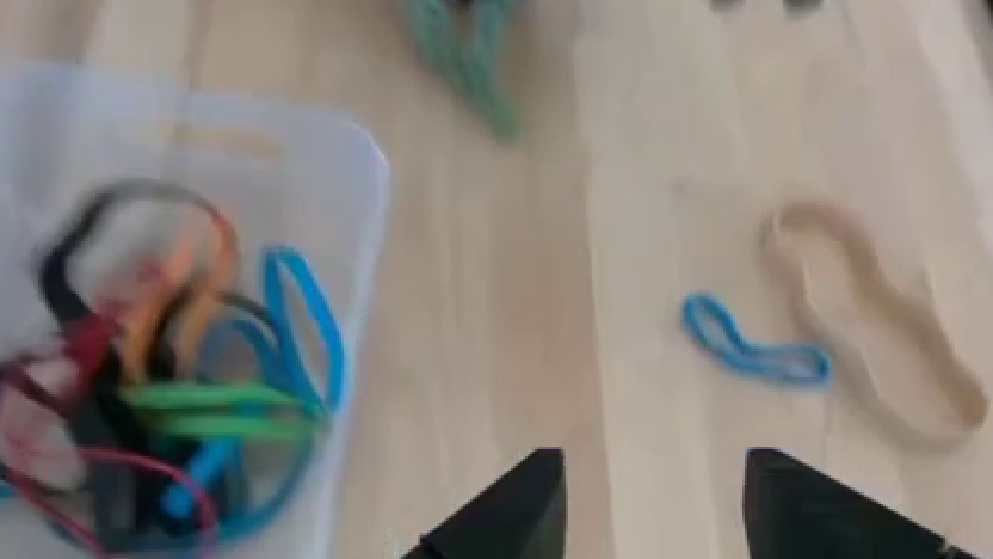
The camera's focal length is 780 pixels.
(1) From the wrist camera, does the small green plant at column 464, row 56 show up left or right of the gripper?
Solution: left
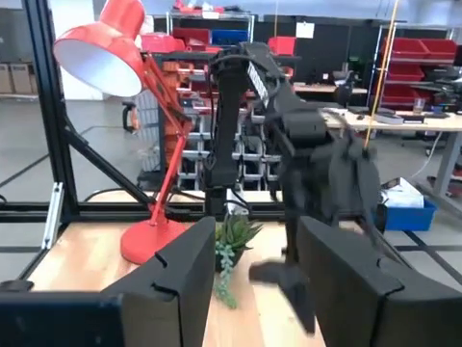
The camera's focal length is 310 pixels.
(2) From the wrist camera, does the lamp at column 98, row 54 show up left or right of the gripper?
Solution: left
